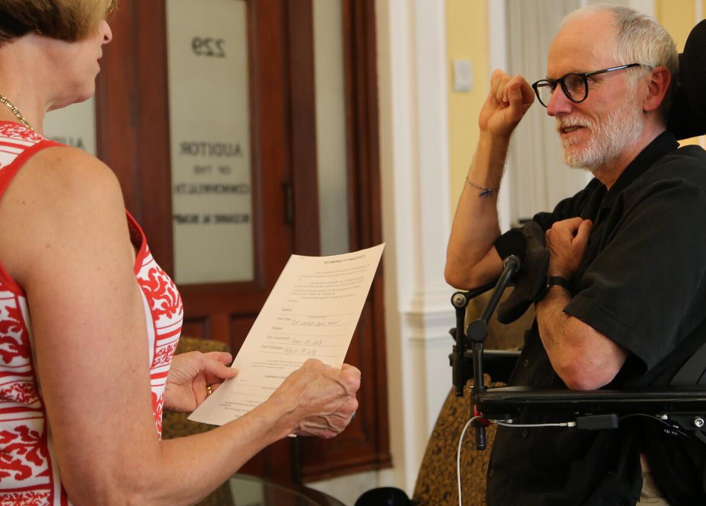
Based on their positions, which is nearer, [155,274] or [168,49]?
[155,274]

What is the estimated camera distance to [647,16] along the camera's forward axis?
6.24ft

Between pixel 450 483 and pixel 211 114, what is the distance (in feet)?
7.26

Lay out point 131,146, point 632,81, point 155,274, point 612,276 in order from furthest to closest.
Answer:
point 131,146 → point 632,81 → point 612,276 → point 155,274

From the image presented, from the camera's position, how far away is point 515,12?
233 inches

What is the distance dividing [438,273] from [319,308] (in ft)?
10.3

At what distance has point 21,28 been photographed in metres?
1.02

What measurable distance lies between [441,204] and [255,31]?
118cm

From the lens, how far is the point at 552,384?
5.61 feet

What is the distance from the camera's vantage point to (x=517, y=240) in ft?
6.65

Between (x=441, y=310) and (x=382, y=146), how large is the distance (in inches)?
32.4

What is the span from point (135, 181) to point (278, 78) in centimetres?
84

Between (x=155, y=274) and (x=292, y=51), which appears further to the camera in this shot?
(x=292, y=51)

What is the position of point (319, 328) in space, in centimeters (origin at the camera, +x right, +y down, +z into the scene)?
(-5, 10, 128)

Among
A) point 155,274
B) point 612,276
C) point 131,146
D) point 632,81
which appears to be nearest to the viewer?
point 155,274

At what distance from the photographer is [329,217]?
4392 mm

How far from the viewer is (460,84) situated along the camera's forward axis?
450 centimetres

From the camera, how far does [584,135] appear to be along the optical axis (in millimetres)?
1854

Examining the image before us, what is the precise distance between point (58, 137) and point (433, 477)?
6.86 ft

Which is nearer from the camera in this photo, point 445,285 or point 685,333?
point 685,333

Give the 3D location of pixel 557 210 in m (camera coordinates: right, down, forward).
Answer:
(0.46, -0.10, 2.09)

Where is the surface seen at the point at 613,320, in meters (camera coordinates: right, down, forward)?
(0.42, 0.11, 1.49)

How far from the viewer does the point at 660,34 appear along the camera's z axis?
6.11ft
